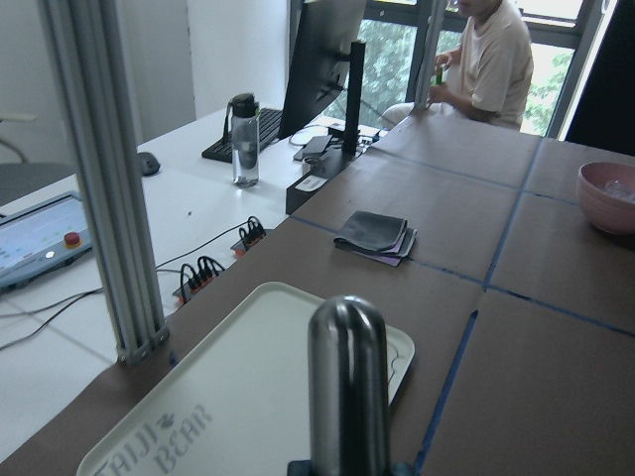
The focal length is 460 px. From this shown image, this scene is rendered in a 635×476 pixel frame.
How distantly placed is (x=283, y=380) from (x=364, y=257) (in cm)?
31.0

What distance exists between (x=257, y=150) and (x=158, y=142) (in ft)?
1.40

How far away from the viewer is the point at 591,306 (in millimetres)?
754

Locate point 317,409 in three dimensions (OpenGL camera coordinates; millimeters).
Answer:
(0, -50, -137)

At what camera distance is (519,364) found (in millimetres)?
647

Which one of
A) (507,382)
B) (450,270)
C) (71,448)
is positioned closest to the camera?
(71,448)

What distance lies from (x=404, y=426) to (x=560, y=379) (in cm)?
23.9

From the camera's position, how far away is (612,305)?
759 millimetres

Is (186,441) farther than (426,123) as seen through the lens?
No

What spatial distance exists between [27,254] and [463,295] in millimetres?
844

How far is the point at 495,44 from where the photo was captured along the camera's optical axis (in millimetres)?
2004

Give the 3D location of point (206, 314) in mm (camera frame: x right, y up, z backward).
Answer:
(-168, -112, -697)

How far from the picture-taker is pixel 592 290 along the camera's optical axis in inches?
31.12

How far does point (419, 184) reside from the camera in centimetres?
108.8

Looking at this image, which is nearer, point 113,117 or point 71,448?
point 113,117

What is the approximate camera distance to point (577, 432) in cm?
56.1

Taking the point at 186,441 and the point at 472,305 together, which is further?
the point at 472,305

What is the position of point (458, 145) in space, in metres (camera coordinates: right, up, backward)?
(0.394, 0.268, -1.292)

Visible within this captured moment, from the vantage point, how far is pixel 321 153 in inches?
53.71

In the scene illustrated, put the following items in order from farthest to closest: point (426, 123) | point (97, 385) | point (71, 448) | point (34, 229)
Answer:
point (426, 123) > point (34, 229) > point (97, 385) > point (71, 448)

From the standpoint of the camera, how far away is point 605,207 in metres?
0.89

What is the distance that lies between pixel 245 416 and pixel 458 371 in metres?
0.29

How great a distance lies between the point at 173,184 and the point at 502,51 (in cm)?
156.5
